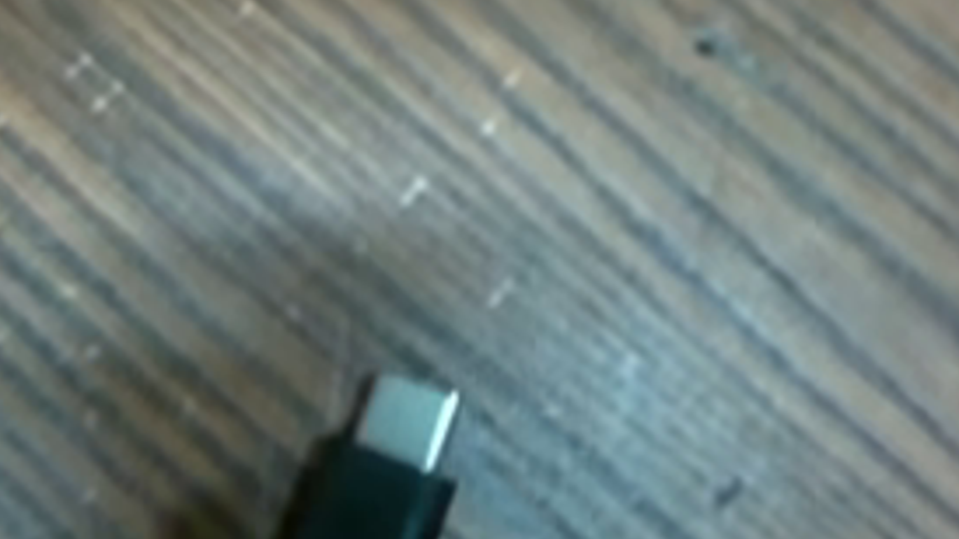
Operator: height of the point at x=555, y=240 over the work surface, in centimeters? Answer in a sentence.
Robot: Its height is 0.0 centimeters.
